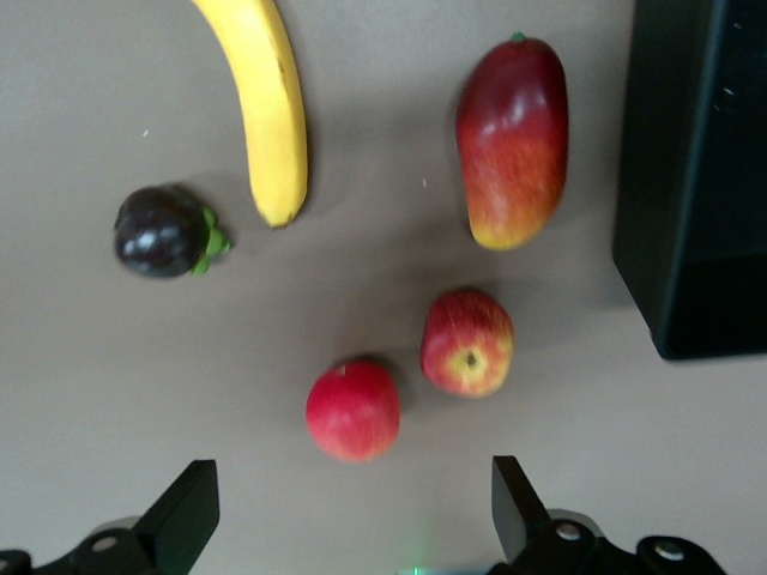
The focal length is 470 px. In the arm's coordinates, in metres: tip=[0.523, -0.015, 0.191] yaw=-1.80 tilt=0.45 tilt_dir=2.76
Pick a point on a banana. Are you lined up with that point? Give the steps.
Banana: at (248, 29)
Where the gripper would land: (391, 237)
Gap right in the picture ≈ -0.074 m
Gap up in the picture ≈ 0.135 m
Picture right, in the arm's axes = (cos(yaw), sin(yaw)) = (cos(-1.80), sin(-1.80)) = (-0.227, -0.974)
Picture up, in the arm's axes = (-sin(yaw), cos(yaw)) = (0.974, -0.227)
Move = gap right × picture right + gap up × picture up = -0.074 × (-0.227, -0.974) + 0.135 × (0.974, -0.227) = (0.148, 0.041) m
Target = tip + move = (0.523, -0.015) + (0.148, 0.041) = (0.671, 0.026) m
Distance to move = √(0.148² + 0.041²) = 0.154 m
Lined up (within 0.02 m)? 0.154 ≥ 0.02, so no
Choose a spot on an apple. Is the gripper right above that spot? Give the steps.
Apple: at (467, 344)
Where the gripper would land: (391, 237)
Gap right in the picture ≈ 0.054 m
Gap up in the picture ≈ -0.053 m
Picture right, in the arm's axes = (cos(yaw), sin(yaw)) = (cos(-1.80), sin(-1.80)) = (-0.227, -0.974)
Picture up, in the arm's axes = (-sin(yaw), cos(yaw)) = (0.974, -0.227)
Move = gap right × picture right + gap up × picture up = 0.054 × (-0.227, -0.974) + (-0.053) × (0.974, -0.227) = (-0.064, -0.041) m
Target = tip + move = (0.523, -0.015) + (-0.064, -0.041) = (0.459, -0.056) m
Distance to move = √((-0.064)² + (-0.041)²) = 0.076 m
Lined up (within 0.02 m)? 0.076 ≥ 0.02, so no
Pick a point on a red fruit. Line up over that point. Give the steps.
Red fruit: at (512, 107)
Where the gripper would land: (391, 237)
Gap right in the picture ≈ 0.067 m
Gap up in the picture ≈ 0.098 m
Picture right, in the arm's axes = (cos(yaw), sin(yaw)) = (cos(-1.80), sin(-1.80)) = (-0.227, -0.974)
Picture up, in the arm's axes = (-sin(yaw), cos(yaw)) = (0.974, -0.227)
Move = gap right × picture right + gap up × picture up = 0.067 × (-0.227, -0.974) + 0.098 × (0.974, -0.227) = (0.080, -0.088) m
Target = tip + move = (0.523, -0.015) + (0.080, -0.088) = (0.603, -0.103) m
Distance to move = √(0.080² + (-0.088)²) = 0.119 m
Lined up before moving (within 0.02 m)? 0.119 ≥ 0.02, so no
